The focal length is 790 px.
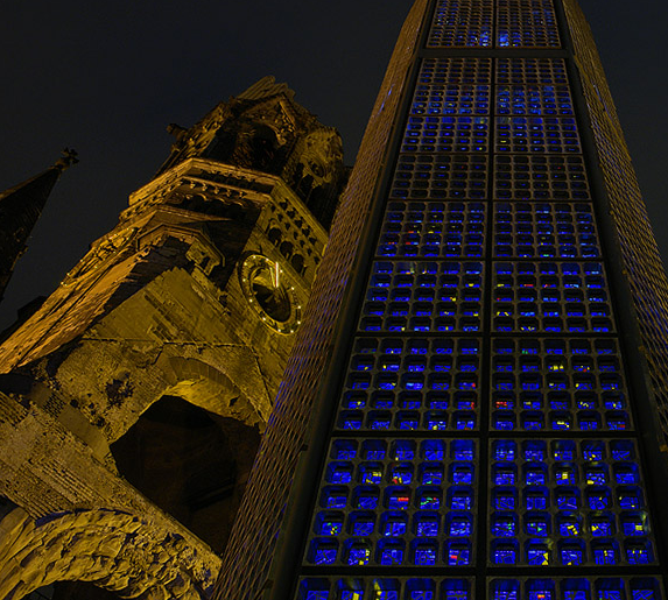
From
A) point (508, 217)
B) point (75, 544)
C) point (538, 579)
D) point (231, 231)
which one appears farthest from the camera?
point (231, 231)

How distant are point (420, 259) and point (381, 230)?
0.83 m

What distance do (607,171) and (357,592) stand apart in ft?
25.5

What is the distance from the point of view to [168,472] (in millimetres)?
22043

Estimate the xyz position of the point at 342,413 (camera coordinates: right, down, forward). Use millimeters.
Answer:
(73, 988, 6886)

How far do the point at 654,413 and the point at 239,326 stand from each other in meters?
14.9

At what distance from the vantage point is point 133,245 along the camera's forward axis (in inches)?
850

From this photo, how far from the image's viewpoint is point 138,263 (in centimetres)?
1941

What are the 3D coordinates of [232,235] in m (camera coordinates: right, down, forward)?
(-2.94, -1.87, 23.07)

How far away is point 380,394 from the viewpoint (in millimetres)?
7049

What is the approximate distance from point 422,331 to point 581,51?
1030 cm

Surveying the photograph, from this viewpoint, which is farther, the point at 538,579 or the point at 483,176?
the point at 483,176

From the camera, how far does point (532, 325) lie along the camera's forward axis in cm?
776

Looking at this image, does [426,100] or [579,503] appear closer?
[579,503]

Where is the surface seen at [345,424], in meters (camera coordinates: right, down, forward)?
(0.10, 1.07, 6.77)

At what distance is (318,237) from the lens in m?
27.0

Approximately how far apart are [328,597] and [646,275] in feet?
20.4

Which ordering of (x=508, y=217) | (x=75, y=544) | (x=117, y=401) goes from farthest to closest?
1. (x=117, y=401)
2. (x=75, y=544)
3. (x=508, y=217)

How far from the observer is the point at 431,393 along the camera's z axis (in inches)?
275

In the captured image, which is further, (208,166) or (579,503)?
(208,166)

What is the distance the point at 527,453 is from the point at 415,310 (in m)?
2.37

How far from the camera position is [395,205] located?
33.4 feet

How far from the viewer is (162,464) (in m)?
22.3
